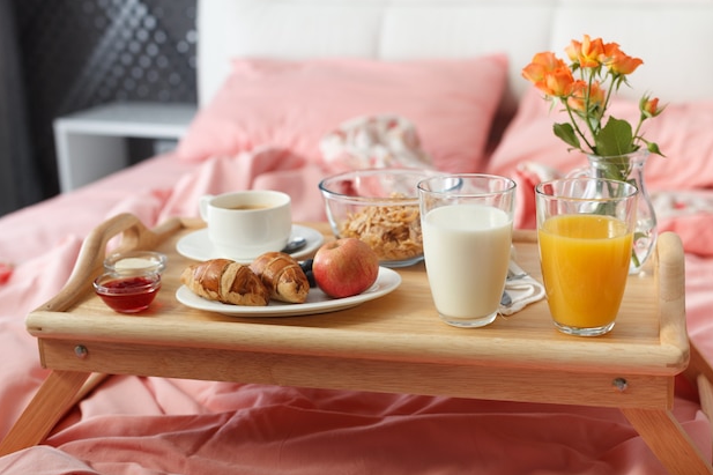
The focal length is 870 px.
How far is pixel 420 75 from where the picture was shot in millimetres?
2452

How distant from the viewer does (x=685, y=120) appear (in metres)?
2.12

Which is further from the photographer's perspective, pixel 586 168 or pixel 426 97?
pixel 426 97

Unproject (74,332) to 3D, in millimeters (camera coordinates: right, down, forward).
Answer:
(-354, 119, 1088)

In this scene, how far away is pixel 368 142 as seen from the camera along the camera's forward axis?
2162mm

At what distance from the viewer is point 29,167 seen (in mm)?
3480

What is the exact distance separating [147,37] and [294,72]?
1003mm

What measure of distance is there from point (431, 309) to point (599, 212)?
0.25 metres

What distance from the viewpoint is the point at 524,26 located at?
8.43 feet

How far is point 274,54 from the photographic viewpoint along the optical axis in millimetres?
2769

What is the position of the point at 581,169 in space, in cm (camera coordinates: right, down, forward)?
(36, -11, 137)

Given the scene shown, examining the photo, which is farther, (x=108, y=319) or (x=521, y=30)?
(x=521, y=30)

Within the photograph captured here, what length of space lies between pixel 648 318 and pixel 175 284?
0.64m

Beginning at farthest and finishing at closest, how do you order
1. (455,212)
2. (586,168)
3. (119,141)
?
(119,141) > (586,168) > (455,212)

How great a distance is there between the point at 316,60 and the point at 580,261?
5.77 ft

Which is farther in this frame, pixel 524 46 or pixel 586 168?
pixel 524 46

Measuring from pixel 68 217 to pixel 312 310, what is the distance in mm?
1206

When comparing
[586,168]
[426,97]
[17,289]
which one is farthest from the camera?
[426,97]

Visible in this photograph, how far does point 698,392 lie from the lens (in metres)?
1.31

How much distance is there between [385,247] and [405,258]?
36 mm

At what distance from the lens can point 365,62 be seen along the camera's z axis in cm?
256

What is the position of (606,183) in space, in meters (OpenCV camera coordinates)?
(0.32, -0.07, 1.11)

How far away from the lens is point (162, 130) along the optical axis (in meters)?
2.95
